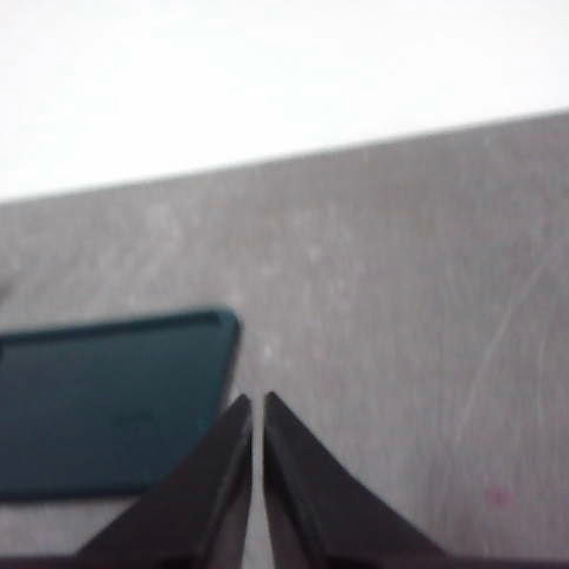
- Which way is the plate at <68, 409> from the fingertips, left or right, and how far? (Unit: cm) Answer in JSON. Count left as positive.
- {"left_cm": 12.3}
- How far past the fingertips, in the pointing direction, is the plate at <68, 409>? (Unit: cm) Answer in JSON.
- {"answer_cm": 19.3}
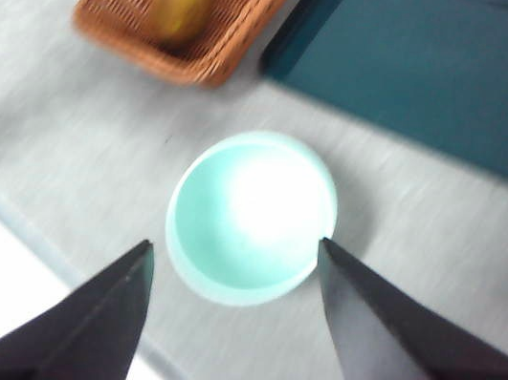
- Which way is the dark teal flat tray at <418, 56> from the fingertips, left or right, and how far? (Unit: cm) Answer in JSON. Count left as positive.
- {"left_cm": -15.7}
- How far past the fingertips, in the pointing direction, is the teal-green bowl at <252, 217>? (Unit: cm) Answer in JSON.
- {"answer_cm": 21.0}
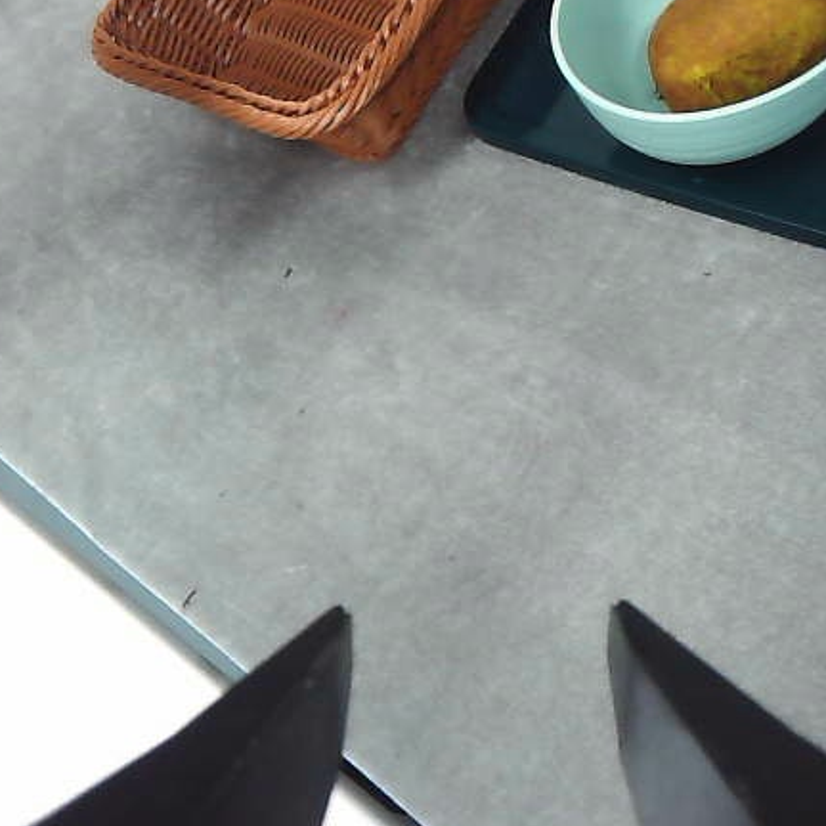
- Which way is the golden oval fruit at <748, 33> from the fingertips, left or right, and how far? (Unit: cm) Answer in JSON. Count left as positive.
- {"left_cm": -9.7}
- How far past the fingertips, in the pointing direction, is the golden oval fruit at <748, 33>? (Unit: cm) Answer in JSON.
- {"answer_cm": 23.5}
